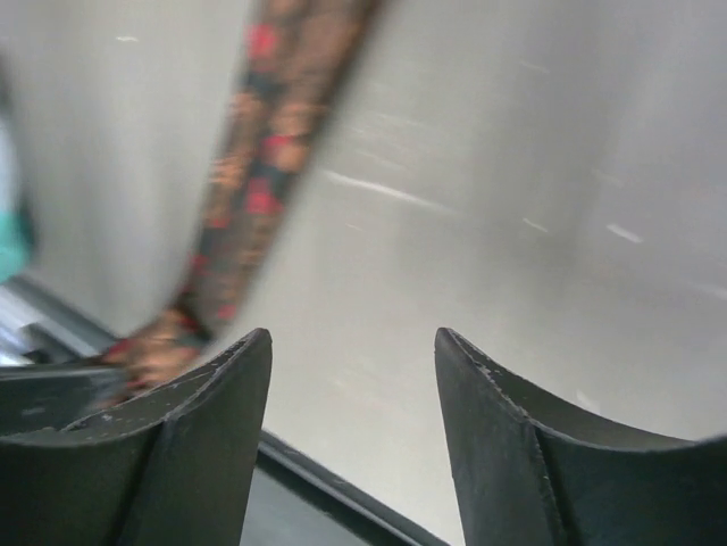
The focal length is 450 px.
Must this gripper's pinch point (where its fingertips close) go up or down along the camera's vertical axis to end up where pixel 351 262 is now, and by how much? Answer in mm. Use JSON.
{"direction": "up", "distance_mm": 27}

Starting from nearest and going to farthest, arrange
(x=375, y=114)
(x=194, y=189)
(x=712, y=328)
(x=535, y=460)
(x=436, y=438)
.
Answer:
(x=535, y=460) < (x=712, y=328) < (x=375, y=114) < (x=436, y=438) < (x=194, y=189)

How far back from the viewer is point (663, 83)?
0.455 ft

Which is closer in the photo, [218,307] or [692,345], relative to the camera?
[692,345]

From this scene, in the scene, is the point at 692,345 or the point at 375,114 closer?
the point at 692,345

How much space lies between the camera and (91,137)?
0.307m

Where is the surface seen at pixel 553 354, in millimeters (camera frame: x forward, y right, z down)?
(184, 79, 32)

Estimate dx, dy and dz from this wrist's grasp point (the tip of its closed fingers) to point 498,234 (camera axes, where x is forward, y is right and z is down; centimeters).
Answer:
(3.2, 5.9, -3.7)

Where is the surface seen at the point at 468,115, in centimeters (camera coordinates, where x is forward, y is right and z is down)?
(17.2, 4.1, -6.3)

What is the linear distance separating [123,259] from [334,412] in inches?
7.94

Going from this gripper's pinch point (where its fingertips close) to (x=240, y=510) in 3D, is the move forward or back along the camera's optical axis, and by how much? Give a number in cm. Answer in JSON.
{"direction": "back", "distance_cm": 3.8}

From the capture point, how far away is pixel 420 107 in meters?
0.181

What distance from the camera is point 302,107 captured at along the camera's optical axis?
19.8 cm

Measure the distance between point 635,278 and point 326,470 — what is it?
0.710 feet

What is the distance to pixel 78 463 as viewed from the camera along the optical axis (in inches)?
1.86

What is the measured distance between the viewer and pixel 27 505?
0.045 meters

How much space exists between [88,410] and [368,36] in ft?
0.882

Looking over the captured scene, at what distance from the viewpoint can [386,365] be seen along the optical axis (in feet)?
0.763

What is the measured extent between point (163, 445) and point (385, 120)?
15.9 centimetres

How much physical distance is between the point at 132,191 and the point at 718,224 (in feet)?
1.044

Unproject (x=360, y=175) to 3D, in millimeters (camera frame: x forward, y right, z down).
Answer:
(206, -1, -47)

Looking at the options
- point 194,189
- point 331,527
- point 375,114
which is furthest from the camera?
point 331,527

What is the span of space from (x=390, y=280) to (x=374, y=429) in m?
0.092

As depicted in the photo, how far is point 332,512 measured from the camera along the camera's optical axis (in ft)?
0.974

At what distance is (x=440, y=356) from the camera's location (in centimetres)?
14.5

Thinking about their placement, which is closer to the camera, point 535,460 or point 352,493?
point 535,460

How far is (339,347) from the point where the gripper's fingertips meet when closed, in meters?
0.099
